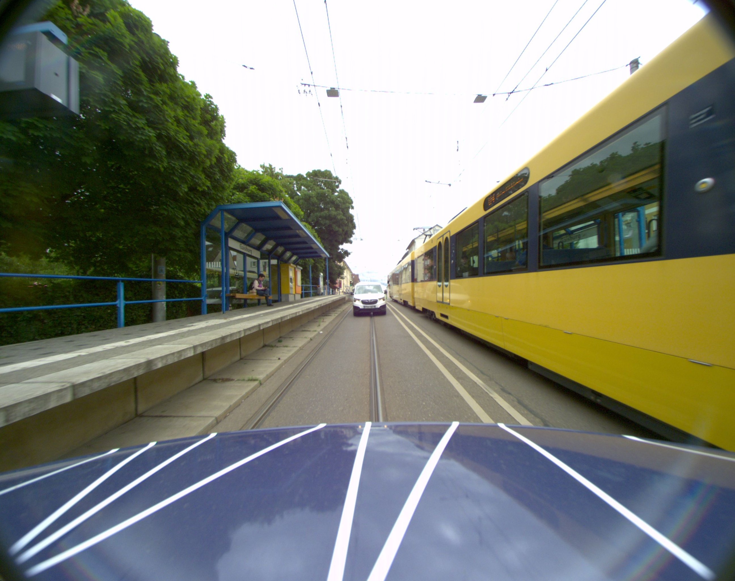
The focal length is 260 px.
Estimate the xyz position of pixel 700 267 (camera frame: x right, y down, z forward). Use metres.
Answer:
(2.20, -0.17, 1.71)

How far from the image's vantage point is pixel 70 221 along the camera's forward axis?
17.0 feet

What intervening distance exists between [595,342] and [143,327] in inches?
445

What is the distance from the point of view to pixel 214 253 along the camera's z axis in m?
8.12

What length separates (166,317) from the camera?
9179mm

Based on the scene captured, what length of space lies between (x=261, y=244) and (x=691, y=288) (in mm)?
11637

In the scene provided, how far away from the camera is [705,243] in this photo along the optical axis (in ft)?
5.55

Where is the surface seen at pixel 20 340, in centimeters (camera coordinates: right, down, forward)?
(-752, 102, 557)

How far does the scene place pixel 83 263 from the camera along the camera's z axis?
22.6ft

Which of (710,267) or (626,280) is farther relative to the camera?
(626,280)

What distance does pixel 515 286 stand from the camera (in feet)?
12.8

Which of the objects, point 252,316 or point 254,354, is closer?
point 254,354

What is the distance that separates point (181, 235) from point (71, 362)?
488cm

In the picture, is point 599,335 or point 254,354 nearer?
point 599,335

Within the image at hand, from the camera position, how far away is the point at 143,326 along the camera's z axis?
8.48 m

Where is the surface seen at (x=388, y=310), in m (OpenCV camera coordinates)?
(1.33, 1.15, 17.44)

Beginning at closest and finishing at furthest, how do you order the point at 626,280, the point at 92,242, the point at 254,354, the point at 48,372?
1. the point at 626,280
2. the point at 48,372
3. the point at 254,354
4. the point at 92,242

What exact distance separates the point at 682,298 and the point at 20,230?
29.6 ft

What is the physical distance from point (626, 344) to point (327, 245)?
27594 millimetres

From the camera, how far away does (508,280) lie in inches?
198

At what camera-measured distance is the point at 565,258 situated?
5047 millimetres

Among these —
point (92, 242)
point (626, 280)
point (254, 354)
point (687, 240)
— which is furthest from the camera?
point (92, 242)

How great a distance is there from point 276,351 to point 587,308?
631cm
